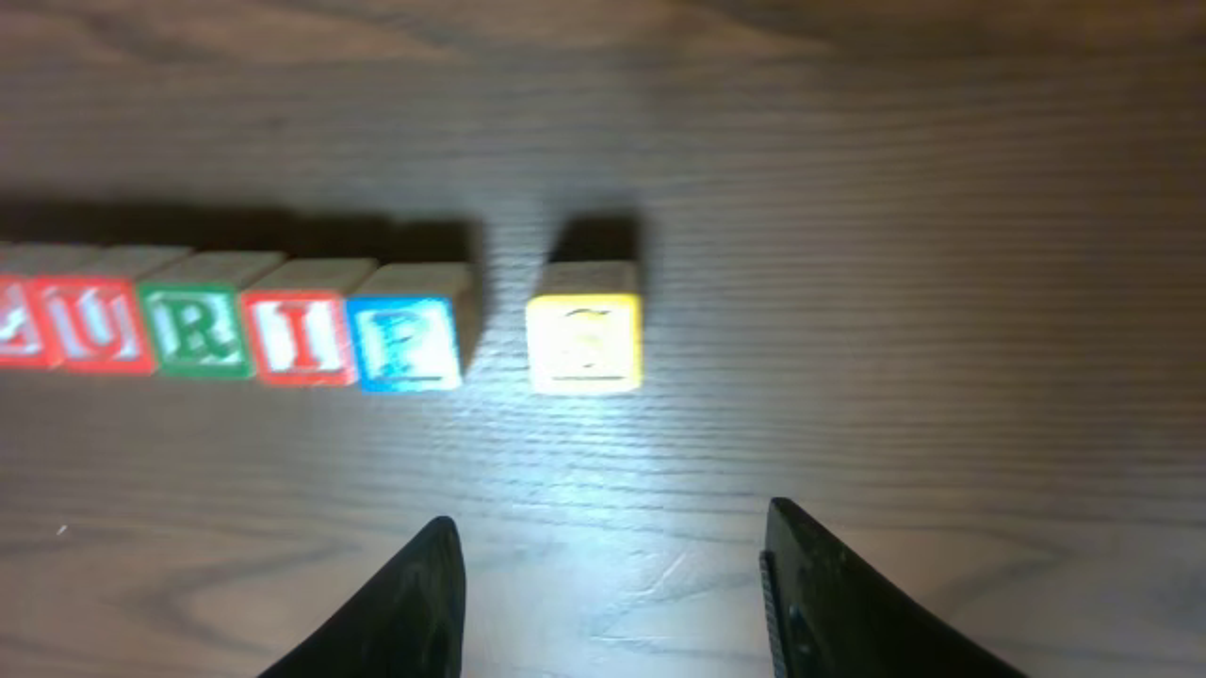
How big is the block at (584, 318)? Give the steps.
Physical size ≈ 4.0 cm
Edge pixels: (584, 262), (584, 392)
Size in the image = 392 - 262 = 130 px
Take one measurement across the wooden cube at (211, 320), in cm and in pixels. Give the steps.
Physical size ≈ 3.8 cm
Edge pixels: (211, 253), (211, 377)
Size in the image = 377 - 253 = 124 px
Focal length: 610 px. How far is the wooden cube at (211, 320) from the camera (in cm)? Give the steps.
Distance = focal length · physical size / size in the image = 610 · 3.8 / 124 = 18.7 cm
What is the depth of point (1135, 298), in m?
0.19
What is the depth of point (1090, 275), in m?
0.19
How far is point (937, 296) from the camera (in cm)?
19.4
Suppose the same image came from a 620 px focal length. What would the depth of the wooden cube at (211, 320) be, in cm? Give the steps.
Distance = focal length · physical size / size in the image = 620 · 3.8 / 124 = 19.0 cm
